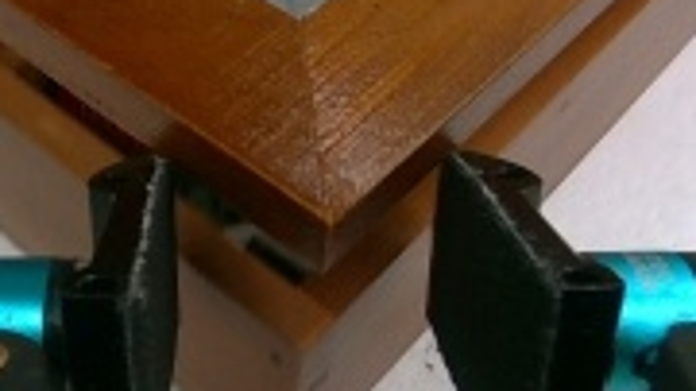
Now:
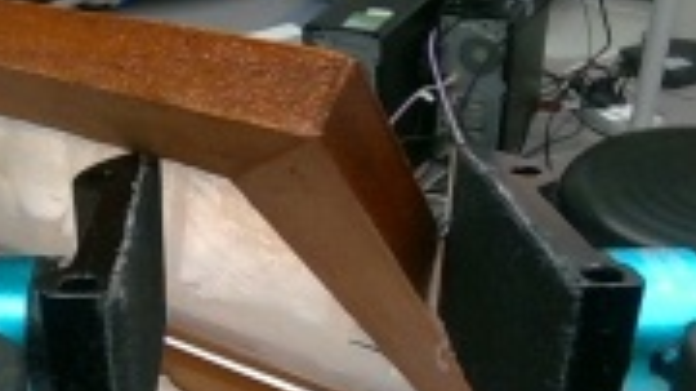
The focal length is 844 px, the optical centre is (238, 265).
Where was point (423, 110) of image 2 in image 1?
out of view
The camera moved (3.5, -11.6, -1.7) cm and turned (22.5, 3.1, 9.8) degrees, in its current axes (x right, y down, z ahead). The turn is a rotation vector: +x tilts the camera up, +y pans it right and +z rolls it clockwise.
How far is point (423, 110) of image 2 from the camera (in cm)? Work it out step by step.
In image 1: out of view, so can't triangulate
Depth by eye ≈ 166.2 cm
